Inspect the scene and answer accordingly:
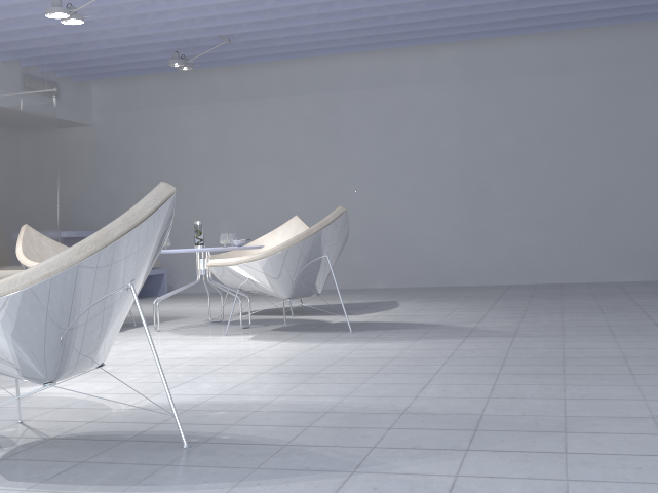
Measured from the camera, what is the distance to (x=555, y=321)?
5619 millimetres

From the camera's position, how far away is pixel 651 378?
348 cm

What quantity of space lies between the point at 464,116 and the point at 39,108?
4.29 m

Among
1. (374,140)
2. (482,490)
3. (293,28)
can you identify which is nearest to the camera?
(482,490)

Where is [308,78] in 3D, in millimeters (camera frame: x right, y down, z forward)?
(-227, -1837, 9931)

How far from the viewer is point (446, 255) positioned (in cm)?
961

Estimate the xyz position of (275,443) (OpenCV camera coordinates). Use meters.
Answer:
(-0.15, 0.56, 2.60)

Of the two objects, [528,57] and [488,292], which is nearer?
[488,292]

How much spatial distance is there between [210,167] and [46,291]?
8027mm

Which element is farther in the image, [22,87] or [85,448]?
[22,87]

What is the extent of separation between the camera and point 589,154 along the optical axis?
30.3 feet

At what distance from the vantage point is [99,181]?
34.7 feet

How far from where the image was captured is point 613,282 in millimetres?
9060

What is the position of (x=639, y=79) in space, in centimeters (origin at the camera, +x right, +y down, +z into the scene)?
(303, -164, 912)

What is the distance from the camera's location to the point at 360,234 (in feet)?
32.2

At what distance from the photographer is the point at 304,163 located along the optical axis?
32.7 feet

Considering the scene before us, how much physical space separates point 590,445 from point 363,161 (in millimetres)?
7485

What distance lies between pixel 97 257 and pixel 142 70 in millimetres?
7950

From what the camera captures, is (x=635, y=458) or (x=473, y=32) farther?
(x=473, y=32)

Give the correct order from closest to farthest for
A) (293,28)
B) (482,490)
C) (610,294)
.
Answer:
(482,490) < (610,294) < (293,28)

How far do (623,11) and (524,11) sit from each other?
0.92 meters

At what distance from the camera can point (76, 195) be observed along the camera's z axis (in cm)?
1065

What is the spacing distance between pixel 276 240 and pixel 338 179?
2.68 m
